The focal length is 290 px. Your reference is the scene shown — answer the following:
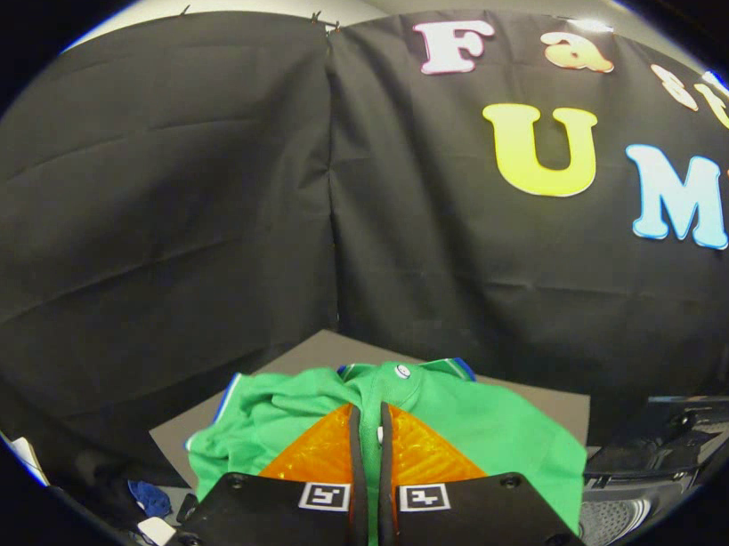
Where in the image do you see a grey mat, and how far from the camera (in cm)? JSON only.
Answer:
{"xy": [566, 408], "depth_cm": 22.3}

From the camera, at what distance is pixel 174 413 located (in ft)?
2.037

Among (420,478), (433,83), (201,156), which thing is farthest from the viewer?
(433,83)

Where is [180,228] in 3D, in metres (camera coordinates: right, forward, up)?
(-0.448, 0.601, 0.133)

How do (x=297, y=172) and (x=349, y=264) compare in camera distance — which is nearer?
(x=297, y=172)

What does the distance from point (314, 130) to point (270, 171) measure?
0.697 feet

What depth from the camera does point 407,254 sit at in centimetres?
85.8

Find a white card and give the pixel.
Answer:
(157, 531)

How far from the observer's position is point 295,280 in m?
0.835

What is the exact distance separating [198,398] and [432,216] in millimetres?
916

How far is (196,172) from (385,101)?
591mm

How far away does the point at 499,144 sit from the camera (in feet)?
2.201

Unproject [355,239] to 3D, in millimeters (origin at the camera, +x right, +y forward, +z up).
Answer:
(-28, 886, 118)

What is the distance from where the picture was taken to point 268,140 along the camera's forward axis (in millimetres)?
696

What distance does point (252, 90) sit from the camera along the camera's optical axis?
2.028ft

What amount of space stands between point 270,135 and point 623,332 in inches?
46.22

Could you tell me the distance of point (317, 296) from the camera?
2.934 ft

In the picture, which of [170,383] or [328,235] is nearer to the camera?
[170,383]

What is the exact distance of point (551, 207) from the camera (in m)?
0.647
